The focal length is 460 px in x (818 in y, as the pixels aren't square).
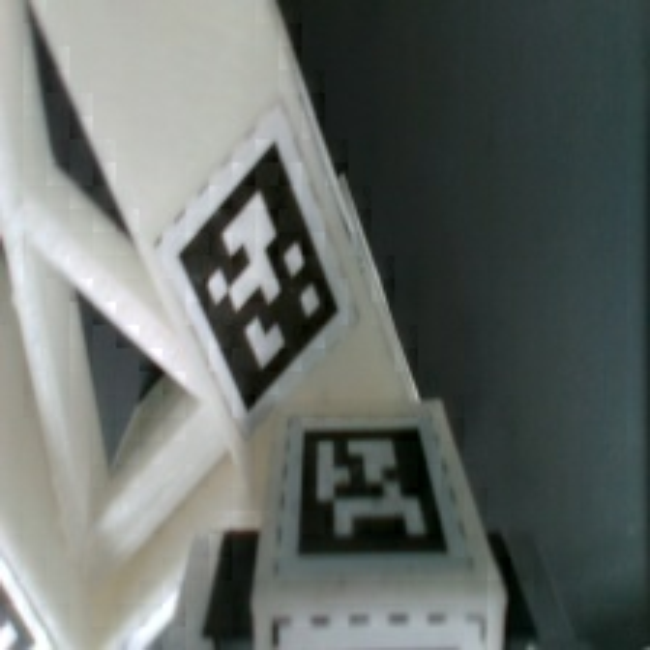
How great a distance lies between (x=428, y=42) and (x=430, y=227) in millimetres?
40

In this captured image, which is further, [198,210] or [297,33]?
[297,33]

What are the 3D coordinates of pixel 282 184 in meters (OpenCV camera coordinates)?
(-0.009, -0.015, 0.092)

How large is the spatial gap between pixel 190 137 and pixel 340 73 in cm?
9.2

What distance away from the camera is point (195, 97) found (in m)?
0.089

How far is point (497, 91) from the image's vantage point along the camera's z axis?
0.175m

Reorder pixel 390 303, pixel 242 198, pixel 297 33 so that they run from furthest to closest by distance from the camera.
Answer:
pixel 390 303 > pixel 297 33 > pixel 242 198

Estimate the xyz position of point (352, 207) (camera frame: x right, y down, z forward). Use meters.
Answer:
(0.009, -0.025, 0.178)

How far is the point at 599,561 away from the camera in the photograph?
0.218m

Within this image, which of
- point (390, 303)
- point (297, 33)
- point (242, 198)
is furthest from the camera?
point (390, 303)

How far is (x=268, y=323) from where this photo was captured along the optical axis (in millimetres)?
97

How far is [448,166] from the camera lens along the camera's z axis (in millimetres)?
179

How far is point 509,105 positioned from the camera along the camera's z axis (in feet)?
0.578

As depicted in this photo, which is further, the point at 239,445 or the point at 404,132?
the point at 404,132

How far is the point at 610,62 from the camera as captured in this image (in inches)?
6.90

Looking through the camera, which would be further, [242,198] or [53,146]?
[53,146]

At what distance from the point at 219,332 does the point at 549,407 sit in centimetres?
16.0

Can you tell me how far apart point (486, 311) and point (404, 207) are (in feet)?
0.143

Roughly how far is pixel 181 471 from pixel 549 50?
155 mm

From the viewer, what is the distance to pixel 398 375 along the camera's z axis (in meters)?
0.100

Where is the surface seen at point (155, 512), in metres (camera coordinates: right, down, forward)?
(-0.041, 0.025, 0.108)

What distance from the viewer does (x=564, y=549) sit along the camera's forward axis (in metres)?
0.215

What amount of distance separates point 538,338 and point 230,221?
0.490 ft
